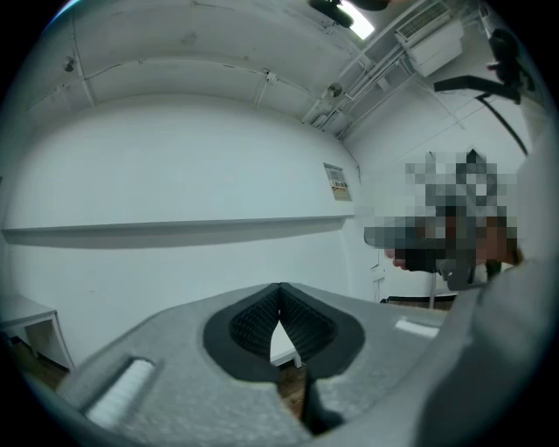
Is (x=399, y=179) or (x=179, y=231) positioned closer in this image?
(x=179, y=231)

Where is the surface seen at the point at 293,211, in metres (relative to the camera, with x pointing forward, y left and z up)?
(1.119, -0.121, 0.091)

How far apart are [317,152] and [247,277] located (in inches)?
64.39

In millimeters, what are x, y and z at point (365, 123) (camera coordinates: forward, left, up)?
(1664, -1432, 1656)

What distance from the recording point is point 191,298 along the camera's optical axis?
74.8cm

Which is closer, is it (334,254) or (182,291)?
(182,291)

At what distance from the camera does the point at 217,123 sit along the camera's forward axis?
1.01 m

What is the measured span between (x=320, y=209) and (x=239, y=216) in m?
0.80

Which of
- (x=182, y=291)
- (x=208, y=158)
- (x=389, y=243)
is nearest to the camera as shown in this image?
(x=389, y=243)

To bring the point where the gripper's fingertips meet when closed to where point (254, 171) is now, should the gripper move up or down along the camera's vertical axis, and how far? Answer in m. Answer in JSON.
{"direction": "up", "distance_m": 0.478}

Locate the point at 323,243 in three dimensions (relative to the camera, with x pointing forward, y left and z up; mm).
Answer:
(1383, -476, -227)

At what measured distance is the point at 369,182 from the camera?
70.19 inches

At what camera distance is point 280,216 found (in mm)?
1046

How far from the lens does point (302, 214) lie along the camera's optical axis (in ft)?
3.79

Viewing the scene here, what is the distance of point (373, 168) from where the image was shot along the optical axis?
1.72 metres

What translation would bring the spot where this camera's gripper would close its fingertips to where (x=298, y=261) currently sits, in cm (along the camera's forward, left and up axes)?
(107.9, -16.3, -31.2)

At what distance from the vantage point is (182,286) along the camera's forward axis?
0.74 m

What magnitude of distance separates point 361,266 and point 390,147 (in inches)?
70.11

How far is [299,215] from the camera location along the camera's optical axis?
3.714 ft

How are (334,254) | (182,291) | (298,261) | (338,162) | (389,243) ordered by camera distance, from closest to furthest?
(389,243)
(182,291)
(298,261)
(334,254)
(338,162)

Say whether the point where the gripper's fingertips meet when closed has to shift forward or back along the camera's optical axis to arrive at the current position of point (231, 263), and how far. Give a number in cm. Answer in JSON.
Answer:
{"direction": "forward", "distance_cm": 82.7}

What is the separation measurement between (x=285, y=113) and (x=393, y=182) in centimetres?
180.8

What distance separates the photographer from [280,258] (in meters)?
1.12

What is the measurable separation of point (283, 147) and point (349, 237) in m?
1.31

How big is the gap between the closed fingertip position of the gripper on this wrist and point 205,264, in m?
0.95

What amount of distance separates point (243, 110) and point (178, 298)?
1884 millimetres
